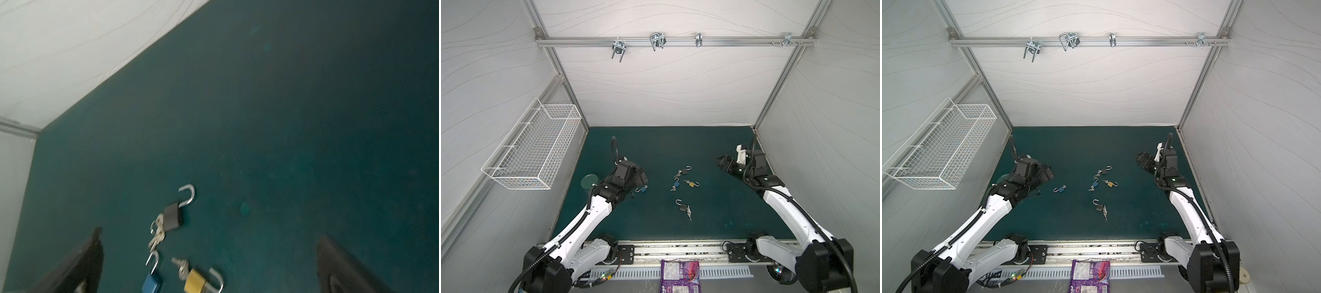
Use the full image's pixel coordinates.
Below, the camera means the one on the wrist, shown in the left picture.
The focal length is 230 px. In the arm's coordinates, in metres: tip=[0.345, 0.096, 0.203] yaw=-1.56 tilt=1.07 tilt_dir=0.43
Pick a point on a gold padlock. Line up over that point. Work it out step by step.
Gold padlock: at (195, 284)
Where the gripper would land: (317, 242)
Gap right in the picture: about -0.149 m
Gap up in the picture: about -0.044 m
Picture right, in the arm's axes = (cos(yaw), sin(yaw)) = (cos(-1.56), sin(-1.56)) = (0.011, -1.000)
Picture up, in the arm's axes = (-sin(yaw), cos(yaw)) = (1.000, 0.011)
Move = gap right * picture right + gap up * picture up = -0.149 * (0.011, -1.000) + (-0.044) * (1.000, 0.011) = (-0.046, 0.149) m
Target = tip + move = (0.345, 0.096) + (-0.046, 0.149) = (0.299, 0.245) m
Length of the move = sqrt((-0.046)^2 + 0.149^2) = 0.156 m
Lined up before the move (within 0.02 m)? 0.156 >= 0.02, so no
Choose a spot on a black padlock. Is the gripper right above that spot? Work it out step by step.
Black padlock: at (173, 216)
Where the gripper would land: (317, 242)
Gap right in the picture: about -0.189 m
Gap up in the picture: about 0.031 m
Picture right, in the arm's axes = (cos(yaw), sin(yaw)) = (cos(-1.56), sin(-1.56)) = (0.011, -1.000)
Picture up, in the arm's axes = (-sin(yaw), cos(yaw)) = (1.000, 0.011)
Move = gap right * picture right + gap up * picture up = -0.189 * (0.011, -1.000) + 0.031 * (1.000, 0.011) = (0.029, 0.189) m
Target = tip + move = (0.345, 0.096) + (0.029, 0.189) = (0.374, 0.285) m
Length of the move = sqrt(0.029^2 + 0.189^2) = 0.191 m
Lined up (within 0.02 m)? 0.191 >= 0.02, so no
